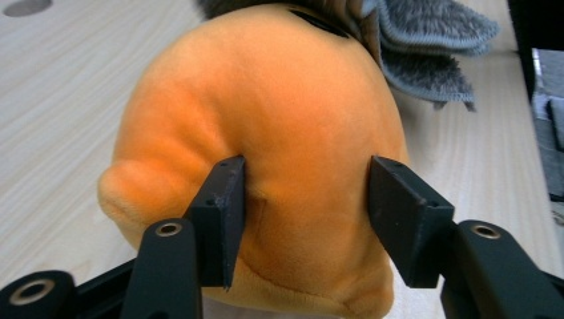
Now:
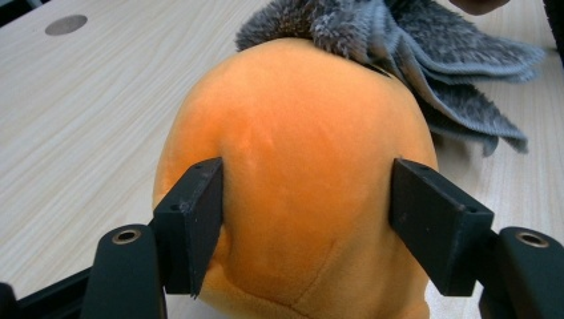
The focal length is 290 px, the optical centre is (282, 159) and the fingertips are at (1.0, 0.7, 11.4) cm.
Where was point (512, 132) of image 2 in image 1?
[460, 96]
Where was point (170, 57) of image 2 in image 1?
[147, 44]
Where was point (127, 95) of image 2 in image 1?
[99, 79]
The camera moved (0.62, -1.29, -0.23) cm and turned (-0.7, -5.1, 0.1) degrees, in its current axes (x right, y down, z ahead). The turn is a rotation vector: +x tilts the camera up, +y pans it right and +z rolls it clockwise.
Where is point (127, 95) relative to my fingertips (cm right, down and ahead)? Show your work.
Same point in image 1: (99, 79)
Lens distortion: small
Without the rotation = (99, 79) rotated by (0.7, 5.1, -0.1) degrees = (133, 80)
Disparity in y = 80 - 95 = -15 px
Pixels from centre = 80 - 159 = -79 px
Depth = (focal length × move down - pixels from centre × move ahead) / disparity = (290 × (-1.29) - (-79) × (-0.23)) / (-15) = (-374.1 - 18.17) / (-15) = -392.27 / (-15) = 26.2 cm
Right of the camera ≈ -14.2 cm
Down from the camera ≈ -5.9 cm
Offset = (right, down, depth) - fingertips = (-14.2, -5.9, 26.2) - (1.0, 0.7, 11.4) = (-15.2, -6.6, 14.8) cm
Would closing now pinch that exact spot? no
